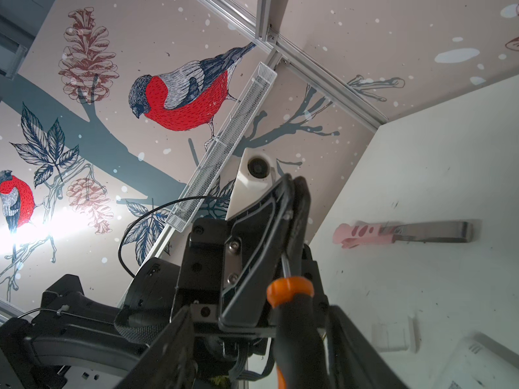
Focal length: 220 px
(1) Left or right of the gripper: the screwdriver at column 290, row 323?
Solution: Right, as far as I can tell.
